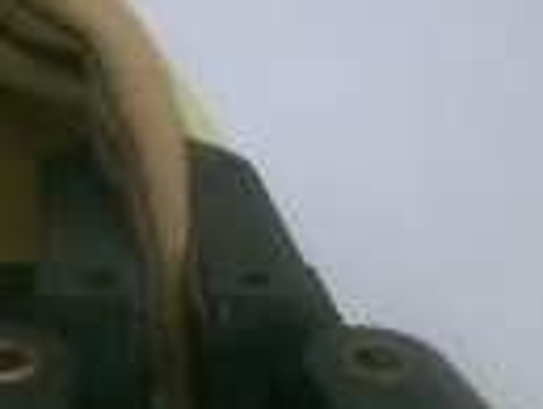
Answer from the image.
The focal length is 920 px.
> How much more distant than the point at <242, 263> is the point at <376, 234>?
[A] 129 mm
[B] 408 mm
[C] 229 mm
[C] 229 mm
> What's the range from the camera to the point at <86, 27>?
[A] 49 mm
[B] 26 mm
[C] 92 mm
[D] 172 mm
[C] 92 mm
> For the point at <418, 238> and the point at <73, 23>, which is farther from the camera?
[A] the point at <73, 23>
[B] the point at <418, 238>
[B] the point at <418, 238>
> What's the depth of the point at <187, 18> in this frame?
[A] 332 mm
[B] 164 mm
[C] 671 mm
[A] 332 mm
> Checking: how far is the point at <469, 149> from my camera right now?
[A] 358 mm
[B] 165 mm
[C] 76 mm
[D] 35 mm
[A] 358 mm
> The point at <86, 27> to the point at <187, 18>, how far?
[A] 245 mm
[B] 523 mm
[A] 245 mm
